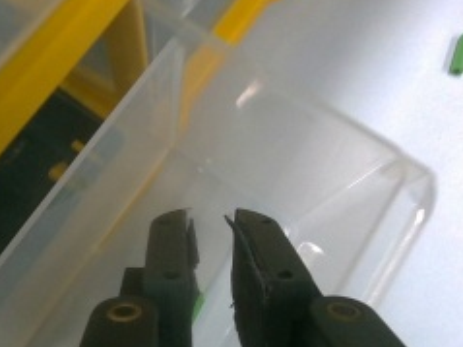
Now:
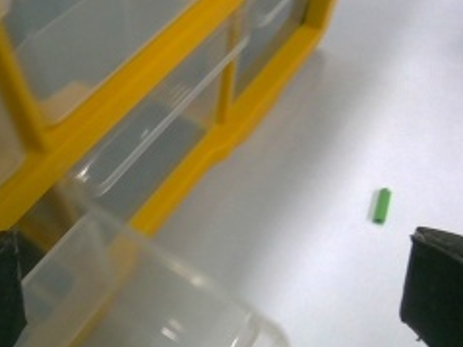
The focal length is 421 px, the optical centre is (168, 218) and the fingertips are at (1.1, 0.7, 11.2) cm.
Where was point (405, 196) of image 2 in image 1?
out of view
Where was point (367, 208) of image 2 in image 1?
[443, 57]
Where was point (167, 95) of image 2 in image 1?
out of view
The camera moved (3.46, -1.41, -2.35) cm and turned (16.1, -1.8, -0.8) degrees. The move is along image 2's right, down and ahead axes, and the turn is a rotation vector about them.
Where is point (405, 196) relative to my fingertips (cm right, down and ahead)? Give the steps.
Same point in image 1: out of view, so can't triangulate
Estimated depth ≈ 26.5 cm
Right of the camera ≈ 15.1 cm
Down from the camera ≈ -1.3 cm
From the fingertips = (right, down, depth) − fingertips = (15.1, -1.3, 26.5) − (1.1, 0.7, 11.2) = (14.0, -2.0, 15.3) cm
Between the fingers? no
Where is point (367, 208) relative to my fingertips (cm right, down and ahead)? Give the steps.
Same point in image 1: (443, 57)
Lens distortion: small
With the camera's turn undone = (443, 57) rotated by (-16.1, 1.8, 0.8) degrees = (446, 184)
Parallax in x = 446 − 367 = 79 px
Pixels from centre = 446 − 168 = 278 px
Depth = (focal length × move right − pixels from centre × move ahead) ÷ parallax = (421 × 3.46 − 278 × (-2.35)) ÷ 79 = (1456.66 − (-653.3)) ÷ 79 = 2109.96 ÷ 79 = 26.7 cm
Right of the camera = (x − centre x) × depth ÷ focal length = (367 − 168) × 26.7 ÷ 421 = 12.6 cm
Down from the camera = (y − centre y) × depth ÷ focal length = (208 − 218) × 26.7 ÷ 421 = -0.6 cm
From the fingertips = (right, down, depth) − fingertips = (12.6, -0.6, 26.7) − (1.1, 0.7, 11.2) = (11.5, -1.3, 15.5) cm
Between the fingers? no
